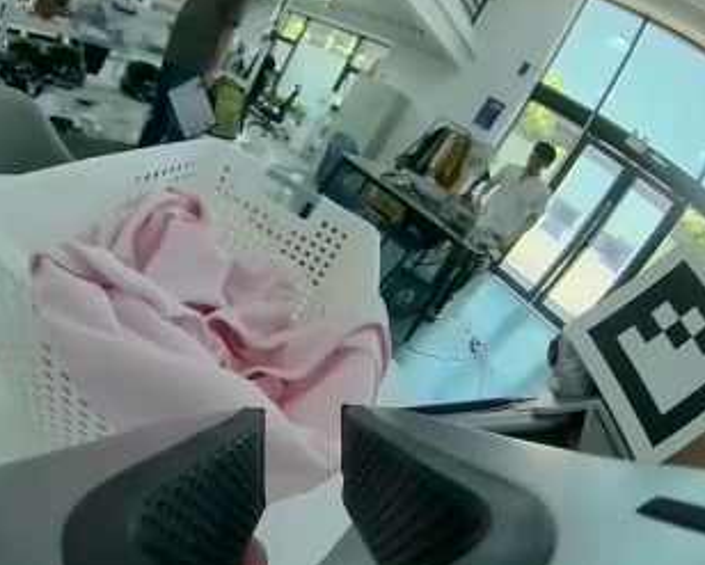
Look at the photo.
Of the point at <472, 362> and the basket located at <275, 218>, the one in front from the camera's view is the basket located at <275, 218>.
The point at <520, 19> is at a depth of 4.2 metres.
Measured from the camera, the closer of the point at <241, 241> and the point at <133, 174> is the point at <133, 174>.
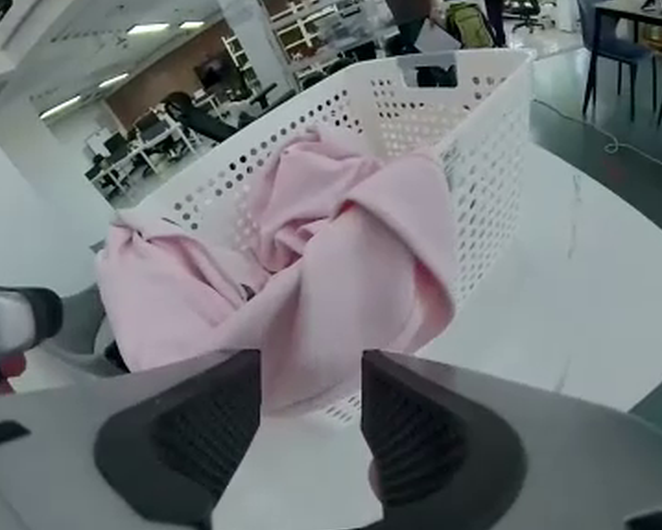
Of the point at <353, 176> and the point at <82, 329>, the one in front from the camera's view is the point at <353, 176>.
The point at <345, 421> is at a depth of 0.3 metres.
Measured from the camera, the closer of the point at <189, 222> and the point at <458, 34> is the point at <189, 222>.
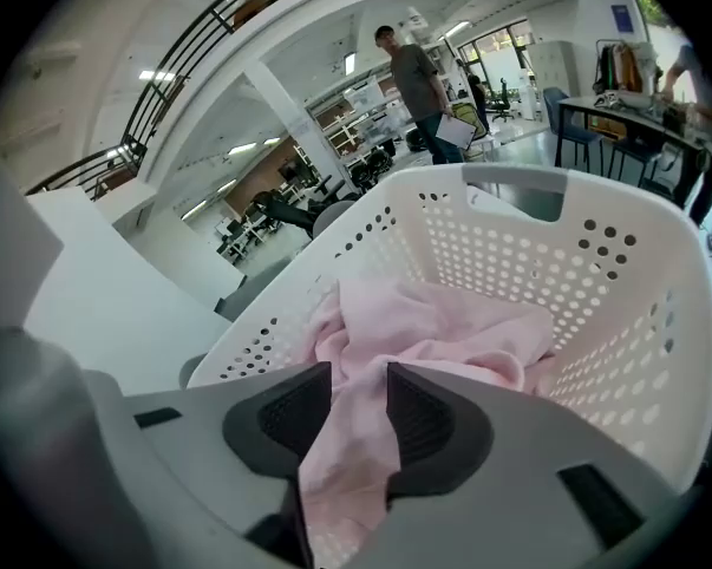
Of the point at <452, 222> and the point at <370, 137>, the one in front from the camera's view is the point at <452, 222>.
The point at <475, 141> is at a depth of 1.3 metres.
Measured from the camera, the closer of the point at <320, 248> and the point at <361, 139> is the point at <320, 248>.
